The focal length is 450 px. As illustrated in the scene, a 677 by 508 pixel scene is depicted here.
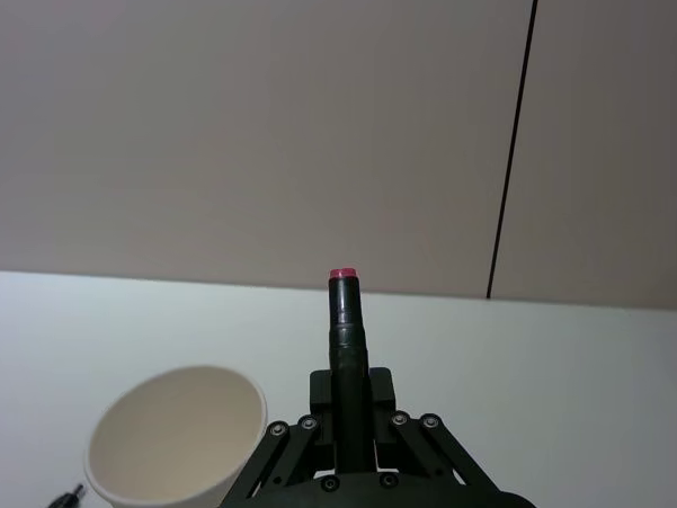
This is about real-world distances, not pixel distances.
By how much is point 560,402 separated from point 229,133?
0.41 metres

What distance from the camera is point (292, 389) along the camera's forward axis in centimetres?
40.9

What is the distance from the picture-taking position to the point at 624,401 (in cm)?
38.5

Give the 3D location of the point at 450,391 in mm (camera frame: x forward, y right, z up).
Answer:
(402, 101, -125)

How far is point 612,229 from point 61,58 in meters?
0.59

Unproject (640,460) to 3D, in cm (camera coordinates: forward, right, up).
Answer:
(33.9, 23.2, -15.9)

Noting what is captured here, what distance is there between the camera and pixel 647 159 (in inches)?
16.26

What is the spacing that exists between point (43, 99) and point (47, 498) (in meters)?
0.39

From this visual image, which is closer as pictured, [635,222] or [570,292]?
[635,222]

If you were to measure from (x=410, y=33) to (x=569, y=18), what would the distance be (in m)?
0.13

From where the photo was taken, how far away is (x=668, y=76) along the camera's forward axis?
0.38 meters

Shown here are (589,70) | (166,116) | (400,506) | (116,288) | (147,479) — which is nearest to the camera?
(400,506)

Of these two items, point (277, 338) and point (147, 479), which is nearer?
point (147, 479)

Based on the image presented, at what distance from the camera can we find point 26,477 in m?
0.34

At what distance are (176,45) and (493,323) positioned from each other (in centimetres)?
43.2

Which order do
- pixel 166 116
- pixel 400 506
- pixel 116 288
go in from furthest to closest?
pixel 116 288
pixel 166 116
pixel 400 506

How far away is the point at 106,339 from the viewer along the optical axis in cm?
47.4

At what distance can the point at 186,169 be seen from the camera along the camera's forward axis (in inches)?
19.43

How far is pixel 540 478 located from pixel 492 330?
166 millimetres

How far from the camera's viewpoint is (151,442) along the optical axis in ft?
0.84

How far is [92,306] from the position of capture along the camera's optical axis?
52.4 centimetres

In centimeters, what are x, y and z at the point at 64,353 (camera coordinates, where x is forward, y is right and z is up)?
(45.7, -28.4, -10.3)

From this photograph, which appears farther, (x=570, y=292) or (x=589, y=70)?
(x=570, y=292)
